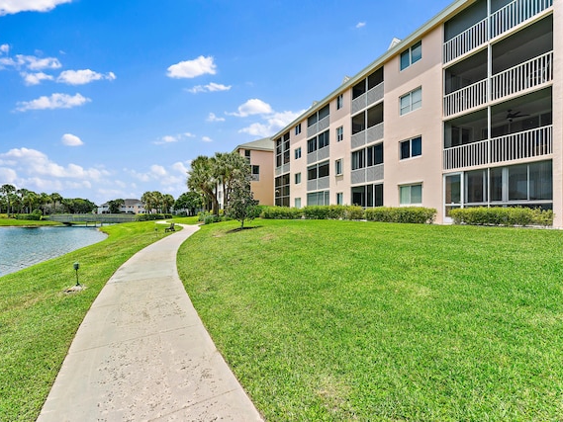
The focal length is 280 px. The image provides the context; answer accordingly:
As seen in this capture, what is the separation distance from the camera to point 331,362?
3.61 meters

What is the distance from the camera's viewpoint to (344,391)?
3085 mm

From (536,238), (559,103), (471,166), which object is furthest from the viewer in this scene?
(471,166)

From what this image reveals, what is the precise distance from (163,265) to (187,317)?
218 inches

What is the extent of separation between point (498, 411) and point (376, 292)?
2.88 metres

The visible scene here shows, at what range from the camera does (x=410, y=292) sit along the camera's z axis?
5386mm

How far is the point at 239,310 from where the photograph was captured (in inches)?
217

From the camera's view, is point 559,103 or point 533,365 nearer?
point 533,365

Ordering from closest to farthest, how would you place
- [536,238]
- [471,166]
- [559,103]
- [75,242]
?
[536,238] → [559,103] → [471,166] → [75,242]

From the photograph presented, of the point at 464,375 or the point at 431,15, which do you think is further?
the point at 431,15

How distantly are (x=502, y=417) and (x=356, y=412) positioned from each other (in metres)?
1.27

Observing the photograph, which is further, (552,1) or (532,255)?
(552,1)

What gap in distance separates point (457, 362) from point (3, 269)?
71.6 ft

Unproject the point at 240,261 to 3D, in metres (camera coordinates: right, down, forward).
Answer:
(-1.34, 1.65, 9.24)

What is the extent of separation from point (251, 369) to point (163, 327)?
7.24 ft

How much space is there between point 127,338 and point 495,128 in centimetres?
1953

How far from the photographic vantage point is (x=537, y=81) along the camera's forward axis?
11.7m

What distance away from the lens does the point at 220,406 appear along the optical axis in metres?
2.95

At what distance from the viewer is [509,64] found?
14.7m

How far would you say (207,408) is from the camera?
9.59ft

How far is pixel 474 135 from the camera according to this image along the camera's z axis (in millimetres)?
16299

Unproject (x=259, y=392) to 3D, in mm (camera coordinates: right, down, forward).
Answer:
(-247, 2020, 3146)

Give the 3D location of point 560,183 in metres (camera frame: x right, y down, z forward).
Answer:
(10.21, -1.02, 10.75)
